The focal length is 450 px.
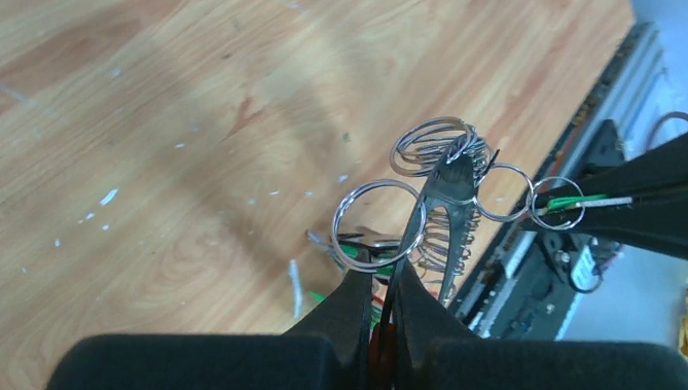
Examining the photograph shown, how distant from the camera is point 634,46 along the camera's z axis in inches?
21.96

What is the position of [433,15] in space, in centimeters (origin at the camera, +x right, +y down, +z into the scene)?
(6.5, -13.0, 32.0)

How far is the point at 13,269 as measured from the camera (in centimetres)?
18.6

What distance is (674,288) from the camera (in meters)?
0.647

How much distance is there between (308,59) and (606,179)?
17.6 cm

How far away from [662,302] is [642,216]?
636 millimetres

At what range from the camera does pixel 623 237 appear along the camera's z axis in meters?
0.153

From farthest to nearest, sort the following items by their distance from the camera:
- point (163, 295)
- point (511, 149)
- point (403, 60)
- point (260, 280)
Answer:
point (511, 149) > point (403, 60) > point (260, 280) > point (163, 295)

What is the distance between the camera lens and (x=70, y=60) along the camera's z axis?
19.6 cm

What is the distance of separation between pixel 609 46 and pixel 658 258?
0.326 m

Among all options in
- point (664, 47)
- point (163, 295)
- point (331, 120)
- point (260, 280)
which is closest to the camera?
point (163, 295)

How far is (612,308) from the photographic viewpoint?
1.689 feet

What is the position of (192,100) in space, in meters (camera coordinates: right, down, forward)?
(-0.073, -0.046, 0.224)

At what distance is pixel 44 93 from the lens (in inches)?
7.52

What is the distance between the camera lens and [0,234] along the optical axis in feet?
0.601

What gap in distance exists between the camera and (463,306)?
36.9 centimetres

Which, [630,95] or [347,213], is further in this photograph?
[630,95]

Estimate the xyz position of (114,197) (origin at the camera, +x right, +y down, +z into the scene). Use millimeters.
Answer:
(-101, 1, 206)

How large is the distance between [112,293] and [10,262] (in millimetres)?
39

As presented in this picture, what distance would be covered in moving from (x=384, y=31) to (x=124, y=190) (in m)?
0.185

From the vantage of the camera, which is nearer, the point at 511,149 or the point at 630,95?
the point at 511,149

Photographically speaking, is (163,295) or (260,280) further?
(260,280)

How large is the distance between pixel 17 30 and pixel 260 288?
154 millimetres
